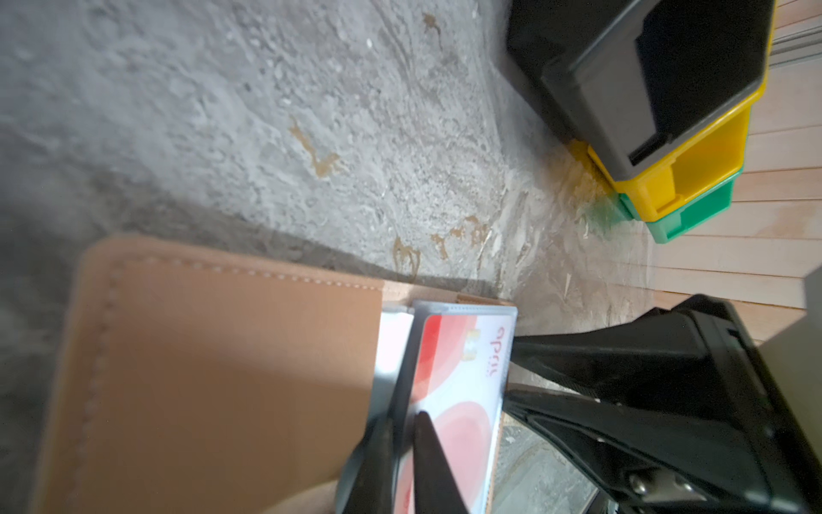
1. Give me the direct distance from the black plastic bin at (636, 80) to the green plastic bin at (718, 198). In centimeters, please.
31.5
